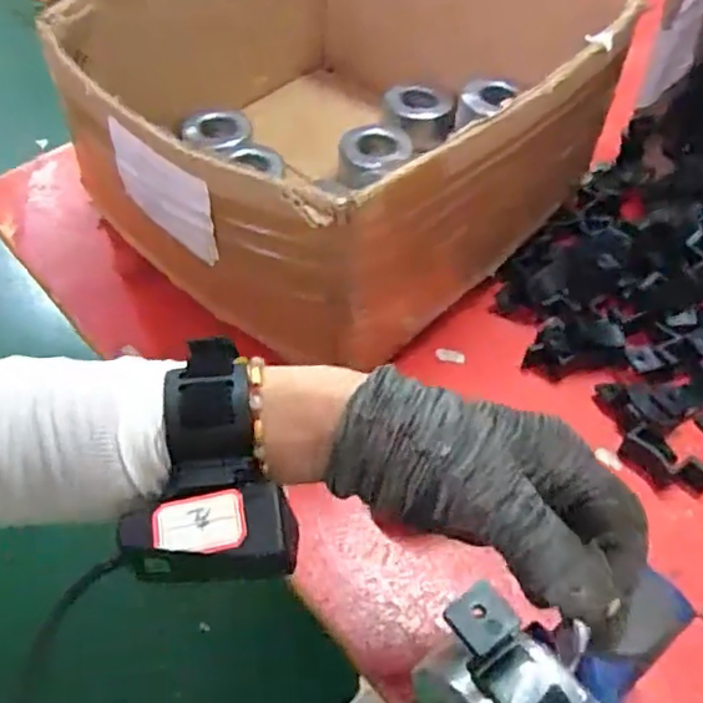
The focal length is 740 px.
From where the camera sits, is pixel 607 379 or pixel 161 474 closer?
pixel 161 474

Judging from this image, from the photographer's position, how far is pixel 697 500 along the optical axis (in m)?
0.476

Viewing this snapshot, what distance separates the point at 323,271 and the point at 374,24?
1.309 ft

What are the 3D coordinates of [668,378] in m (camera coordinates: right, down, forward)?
(0.207, 0.017, 0.518)

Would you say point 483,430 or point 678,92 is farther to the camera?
point 678,92

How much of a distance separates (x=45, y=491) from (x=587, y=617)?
222mm

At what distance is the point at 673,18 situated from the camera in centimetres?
59.0

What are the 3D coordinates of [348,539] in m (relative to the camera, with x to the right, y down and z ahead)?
(-0.004, 0.111, 0.445)

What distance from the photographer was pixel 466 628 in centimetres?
25.5

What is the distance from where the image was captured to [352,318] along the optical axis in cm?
44.5

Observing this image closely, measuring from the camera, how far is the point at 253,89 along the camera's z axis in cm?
68.7

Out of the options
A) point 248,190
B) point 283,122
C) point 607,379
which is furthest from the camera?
point 283,122

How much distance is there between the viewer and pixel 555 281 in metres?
0.573

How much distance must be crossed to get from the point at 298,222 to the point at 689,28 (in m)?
0.415

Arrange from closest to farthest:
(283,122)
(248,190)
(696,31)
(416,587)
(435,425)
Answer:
1. (435,425)
2. (248,190)
3. (416,587)
4. (696,31)
5. (283,122)

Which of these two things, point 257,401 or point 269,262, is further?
point 269,262

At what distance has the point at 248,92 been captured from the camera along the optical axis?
0.692 meters

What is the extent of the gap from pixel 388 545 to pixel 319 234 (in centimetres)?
18.9

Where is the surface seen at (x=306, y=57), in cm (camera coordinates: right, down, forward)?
(-4.5, -27.0, 66.7)

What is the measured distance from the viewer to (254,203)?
39.6 centimetres

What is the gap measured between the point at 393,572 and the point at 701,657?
0.541 feet

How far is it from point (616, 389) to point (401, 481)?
27.0cm

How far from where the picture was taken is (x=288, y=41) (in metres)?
0.632
